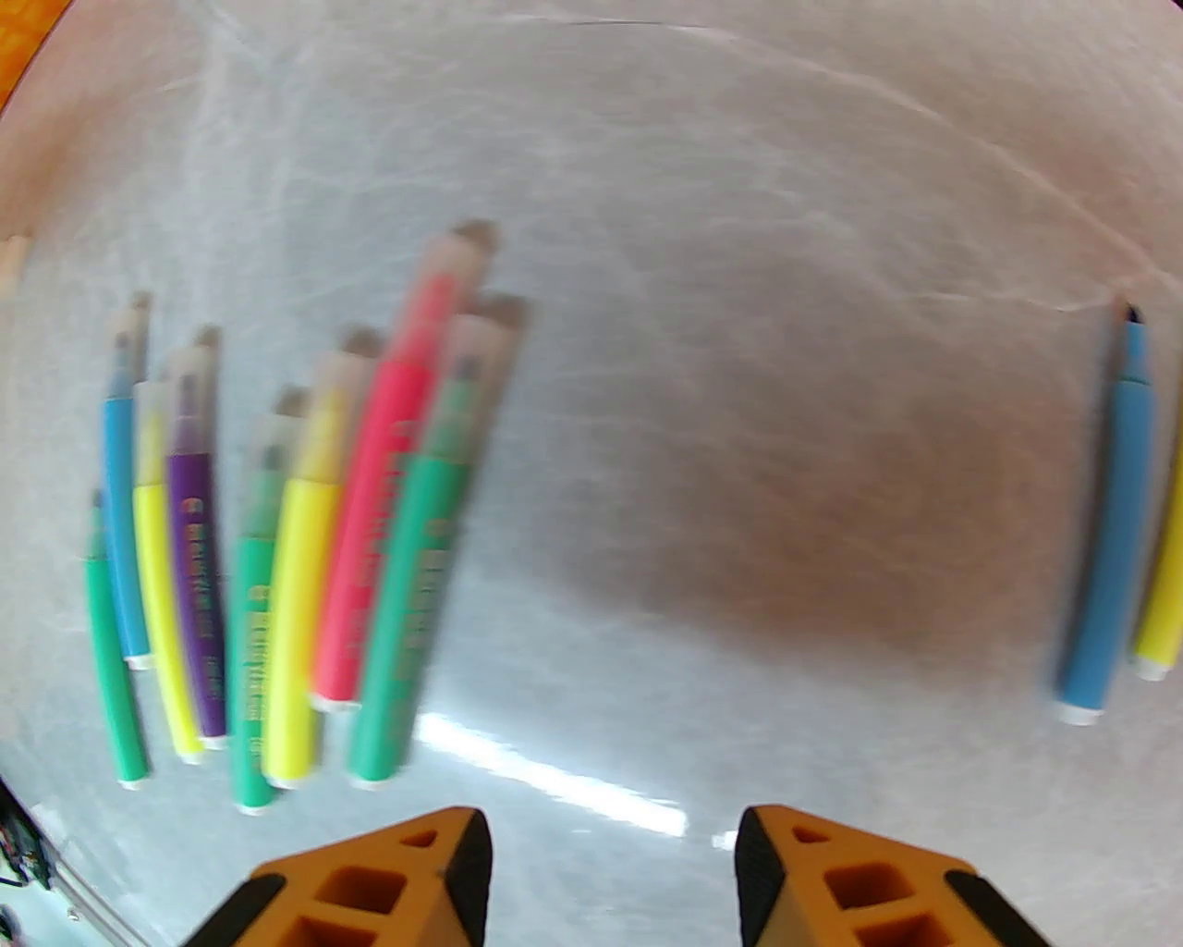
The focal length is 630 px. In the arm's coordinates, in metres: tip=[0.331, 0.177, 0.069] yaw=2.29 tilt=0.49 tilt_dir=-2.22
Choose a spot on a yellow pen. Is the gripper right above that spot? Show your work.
Yellow pen: at (306, 537)
Where the gripper would land: (633, 697)
Gap right in the image ≈ -0.088 m
Gap up in the image ≈ 0.041 m
Image right, in the arm's axes = (cos(yaw), sin(yaw)) = (cos(2.29), sin(2.29)) = (-0.659, 0.752)
Image up, in the arm's axes = (-sin(yaw), cos(yaw)) = (-0.752, -0.659)
Move = gap right × image right + gap up × image up = -0.088 × (-0.659, 0.752) + 0.041 × (-0.752, -0.659) = (0.027, -0.093) m
Target = tip + move = (0.331, 0.177) + (0.027, -0.093) = (0.358, 0.084) m
Length of the move = √(0.027² + (-0.093)²) = 0.097 m
Lined up (within 0.02 m)? 0.097 ≥ 0.02, so no
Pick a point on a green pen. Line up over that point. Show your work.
Green pen: at (437, 474)
Where the gripper would land: (633, 697)
Gap right in the image ≈ -0.048 m
Gap up in the image ≈ 0.057 m
Image right, in the arm's axes = (cos(yaw), sin(yaw)) = (cos(2.29), sin(2.29)) = (-0.659, 0.752)
Image up, in the arm's axes = (-sin(yaw), cos(yaw)) = (-0.752, -0.659)
Move = gap right × image right + gap up × image up = -0.048 × (-0.659, 0.752) + 0.057 × (-0.752, -0.659) = (-0.011, -0.074) m
Target = tip + move = (0.331, 0.177) + (-0.011, -0.074) = (0.320, 0.103) m
Length of the move = √((-0.011)² + (-0.074)²) = 0.075 m
Lined up before moving (within 0.02 m)? 0.075 ≥ 0.02, so no
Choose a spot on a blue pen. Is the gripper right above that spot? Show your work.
Blue pen: at (129, 340)
Where the gripper would land: (633, 697)
Gap right in the image ≈ -0.188 m
Gap up in the image ≈ 0.114 m
Image right, in the arm's axes = (cos(yaw), sin(yaw)) = (cos(2.29), sin(2.29)) = (-0.659, 0.752)
Image up, in the arm's axes = (-sin(yaw), cos(yaw)) = (-0.752, -0.659)
Move = gap right × image right + gap up × image up = -0.188 × (-0.659, 0.752) + 0.114 × (-0.752, -0.659) = (0.038, -0.217) m
Target = tip + move = (0.331, 0.177) + (0.038, -0.217) = (0.369, -0.040) m
Length of the move = √(0.038² + (-0.217)²) = 0.220 m
Lined up (within 0.02 m)? 0.220 ≥ 0.02, so no
